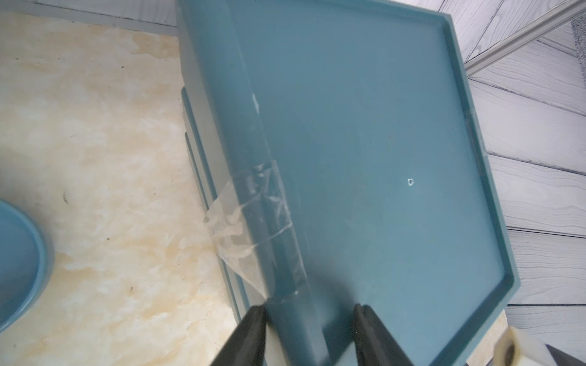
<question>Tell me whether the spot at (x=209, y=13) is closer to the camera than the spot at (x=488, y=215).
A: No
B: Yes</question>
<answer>B</answer>
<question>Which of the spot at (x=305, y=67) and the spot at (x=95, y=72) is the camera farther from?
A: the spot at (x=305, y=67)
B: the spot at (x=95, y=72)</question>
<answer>B</answer>
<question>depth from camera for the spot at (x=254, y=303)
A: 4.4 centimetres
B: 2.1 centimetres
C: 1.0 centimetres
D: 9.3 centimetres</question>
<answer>D</answer>
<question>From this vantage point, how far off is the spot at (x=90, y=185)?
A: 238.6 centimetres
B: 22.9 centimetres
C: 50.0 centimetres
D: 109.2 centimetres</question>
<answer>B</answer>
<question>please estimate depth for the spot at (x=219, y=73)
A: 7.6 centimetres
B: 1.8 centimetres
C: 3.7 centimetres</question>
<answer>A</answer>
